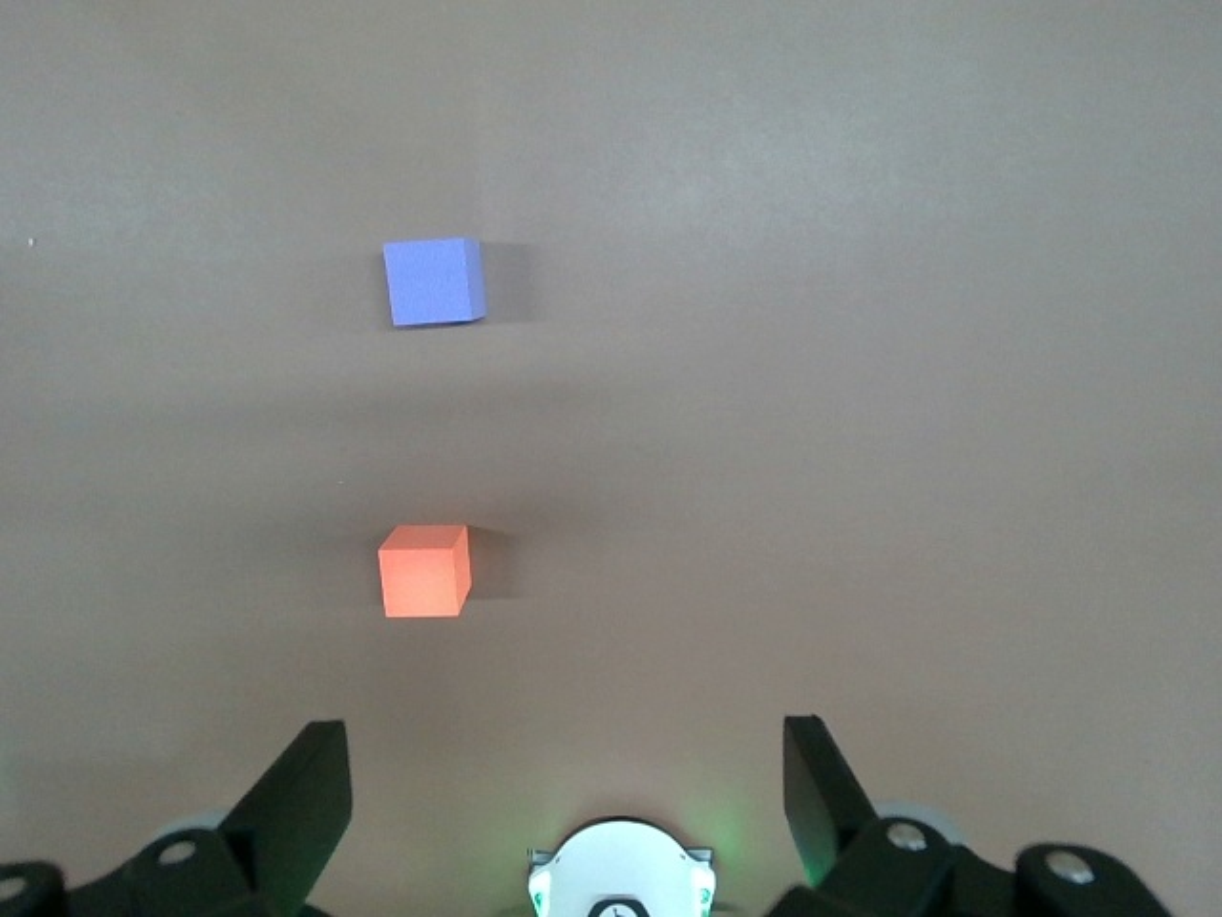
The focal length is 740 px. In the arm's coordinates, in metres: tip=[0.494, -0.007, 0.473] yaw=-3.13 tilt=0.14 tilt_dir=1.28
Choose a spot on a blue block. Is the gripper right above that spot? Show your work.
Blue block: at (434, 276)
Spot straight below the gripper: (619, 395)
Error right in the picture ≈ -0.134 m
Error up in the picture ≈ 0.101 m
Picture right, in the arm's axes = (cos(yaw), sin(yaw)) = (cos(-3.13), sin(-3.13)) = (-1.000, -0.012)
Picture up, in the arm's axes = (-sin(yaw), cos(yaw)) = (0.012, -1.000)
Move = error right × picture right + error up × picture up = -0.134 × (-1.000, -0.012) + 0.101 × (0.012, -1.000) = (0.135, -0.099) m
Goal = tip + move = (0.494, -0.007) + (0.135, -0.099) = (0.629, -0.106) m
Distance to move = √(0.135² + (-0.099)²) = 0.167 m
Lined up (within 0.02 m)? 0.167 ≥ 0.02, so no
